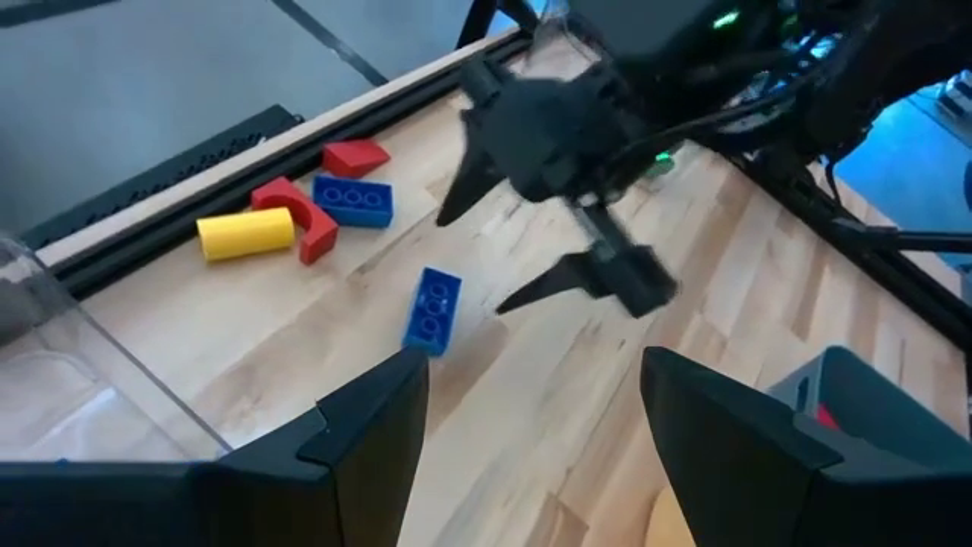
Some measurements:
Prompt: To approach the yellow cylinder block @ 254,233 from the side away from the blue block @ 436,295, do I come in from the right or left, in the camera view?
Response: Left

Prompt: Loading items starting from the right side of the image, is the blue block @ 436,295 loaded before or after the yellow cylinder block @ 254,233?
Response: Before

